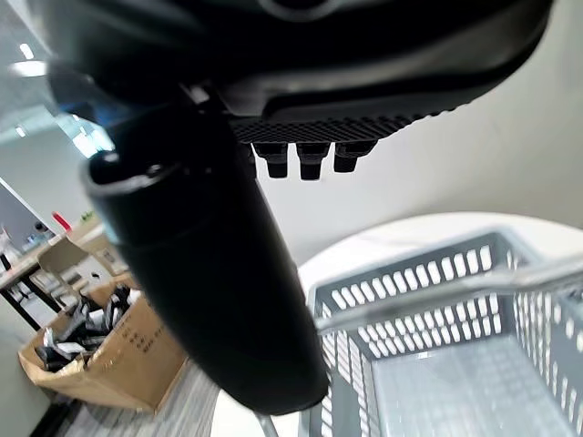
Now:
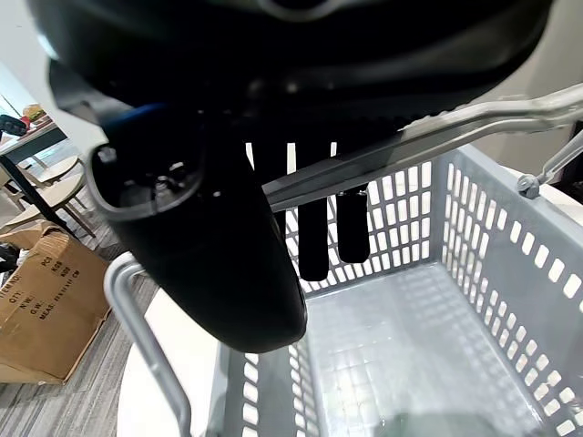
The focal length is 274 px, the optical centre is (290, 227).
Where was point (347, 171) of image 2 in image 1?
moved
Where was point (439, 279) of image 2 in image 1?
[513, 356]
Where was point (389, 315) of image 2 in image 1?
[460, 390]
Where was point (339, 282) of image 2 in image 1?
[408, 350]
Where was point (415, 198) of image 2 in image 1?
[477, 278]
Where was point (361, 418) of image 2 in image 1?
out of view
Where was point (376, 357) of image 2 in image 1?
[448, 433]
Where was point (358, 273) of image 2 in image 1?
[427, 343]
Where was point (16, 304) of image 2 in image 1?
[126, 338]
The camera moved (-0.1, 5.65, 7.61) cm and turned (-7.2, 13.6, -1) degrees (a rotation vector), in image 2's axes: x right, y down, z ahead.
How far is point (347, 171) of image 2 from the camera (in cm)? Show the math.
Same point in image 1: it moved, so can't triangulate
Depth by eye ≈ 11.4 cm
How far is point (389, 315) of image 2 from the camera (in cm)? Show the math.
Same point in image 1: (460, 390)
Lens distortion: small
With the camera's turn undone = (460, 390) rotated by (7.2, -13.6, 1) degrees = (371, 335)
Disparity in y = 335 − 315 = 20 px
Pixels from centre = 335 − 227 = 108 px
Depth = (focal length × move down − pixels from centre × move ahead) ÷ disparity = (274 × 5.65 − 108 × 7.61) ÷ 20 = (1548.1 − 821.88) ÷ 20 = 726.22 ÷ 20 = 36.3 cm
